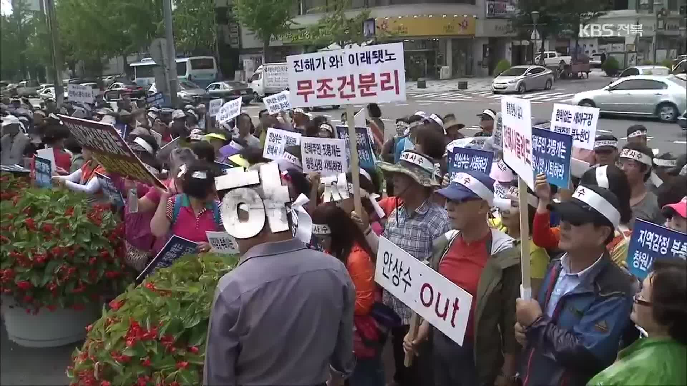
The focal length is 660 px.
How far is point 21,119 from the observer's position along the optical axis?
38.0ft

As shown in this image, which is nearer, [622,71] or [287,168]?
[287,168]

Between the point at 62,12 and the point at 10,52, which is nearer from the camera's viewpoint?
the point at 10,52

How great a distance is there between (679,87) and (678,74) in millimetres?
161

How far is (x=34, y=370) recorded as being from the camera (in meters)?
5.22

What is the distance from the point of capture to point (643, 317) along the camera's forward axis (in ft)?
7.63

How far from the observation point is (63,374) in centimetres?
517

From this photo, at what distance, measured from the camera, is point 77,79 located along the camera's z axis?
1427 centimetres

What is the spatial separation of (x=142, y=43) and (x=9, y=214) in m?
7.60

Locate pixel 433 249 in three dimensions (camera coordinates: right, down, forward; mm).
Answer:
(531, 333, 3893)

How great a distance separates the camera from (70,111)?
1255 cm

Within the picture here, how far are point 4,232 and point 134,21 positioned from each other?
7.54 m

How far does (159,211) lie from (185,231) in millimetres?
297

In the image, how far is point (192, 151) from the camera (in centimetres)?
561

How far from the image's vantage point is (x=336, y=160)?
565 cm

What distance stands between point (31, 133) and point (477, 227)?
9.00 m

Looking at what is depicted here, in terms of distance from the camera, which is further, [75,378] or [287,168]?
[287,168]

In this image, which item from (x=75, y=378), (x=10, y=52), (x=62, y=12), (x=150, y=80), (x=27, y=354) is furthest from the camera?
(x=150, y=80)

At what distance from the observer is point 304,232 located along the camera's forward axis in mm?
2797

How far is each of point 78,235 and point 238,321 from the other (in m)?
3.38

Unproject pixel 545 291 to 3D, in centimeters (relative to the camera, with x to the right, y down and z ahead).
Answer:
(95, 46, 311)

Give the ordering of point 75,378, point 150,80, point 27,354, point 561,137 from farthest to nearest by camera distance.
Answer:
point 150,80 > point 27,354 > point 561,137 > point 75,378

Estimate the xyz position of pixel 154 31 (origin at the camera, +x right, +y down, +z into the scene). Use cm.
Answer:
(-345, -295, 1202)
